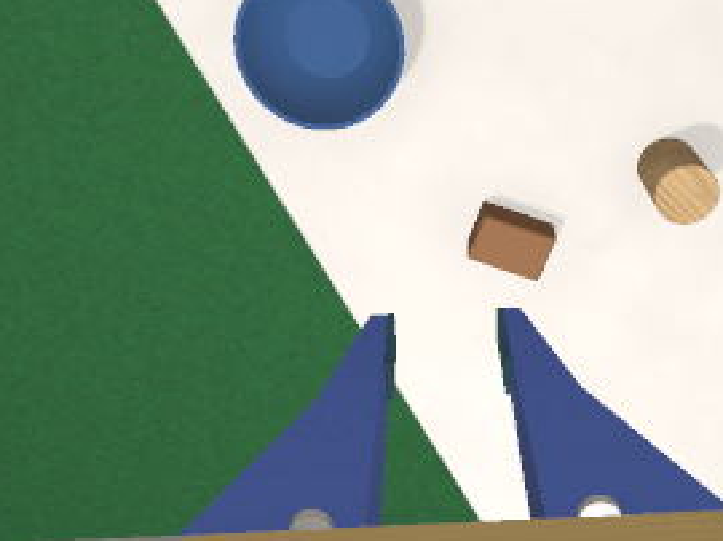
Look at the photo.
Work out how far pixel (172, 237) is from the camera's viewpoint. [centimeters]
122.3 cm
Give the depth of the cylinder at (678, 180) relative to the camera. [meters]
0.413 m
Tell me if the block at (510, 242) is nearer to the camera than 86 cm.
yes
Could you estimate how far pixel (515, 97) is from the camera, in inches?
17.8 in
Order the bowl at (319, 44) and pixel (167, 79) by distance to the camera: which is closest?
the bowl at (319, 44)
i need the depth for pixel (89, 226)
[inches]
48.5 in
